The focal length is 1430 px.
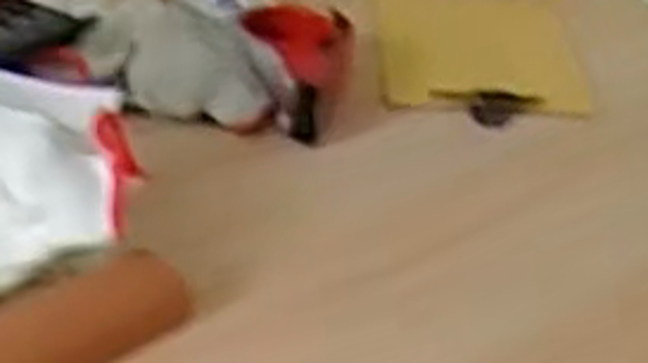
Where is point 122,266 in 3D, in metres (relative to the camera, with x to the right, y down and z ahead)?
(-0.135, 0.058, 0.964)

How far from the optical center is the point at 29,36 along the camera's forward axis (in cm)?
125.3

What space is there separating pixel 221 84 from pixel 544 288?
0.343 m

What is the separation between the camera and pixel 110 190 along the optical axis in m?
0.949

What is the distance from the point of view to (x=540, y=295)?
3.638 feet

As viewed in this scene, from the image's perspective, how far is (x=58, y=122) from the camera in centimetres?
99.6

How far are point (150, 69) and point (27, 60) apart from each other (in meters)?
0.104

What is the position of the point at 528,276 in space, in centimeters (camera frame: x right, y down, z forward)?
(16.0, 7.4, 111.4)

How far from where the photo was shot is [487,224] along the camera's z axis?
1.141 m

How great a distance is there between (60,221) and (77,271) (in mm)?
41

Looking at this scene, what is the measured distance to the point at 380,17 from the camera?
159.6 centimetres

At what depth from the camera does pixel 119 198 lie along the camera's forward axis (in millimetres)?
956

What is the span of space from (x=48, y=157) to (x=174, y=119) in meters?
0.285

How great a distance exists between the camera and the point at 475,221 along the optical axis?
1.155 meters

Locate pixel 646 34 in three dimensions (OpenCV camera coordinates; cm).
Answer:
(38.3, -17.5, 169.0)

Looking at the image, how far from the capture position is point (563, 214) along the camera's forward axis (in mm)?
1115

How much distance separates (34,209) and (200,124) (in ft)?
1.004

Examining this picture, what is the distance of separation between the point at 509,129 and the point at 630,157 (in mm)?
122
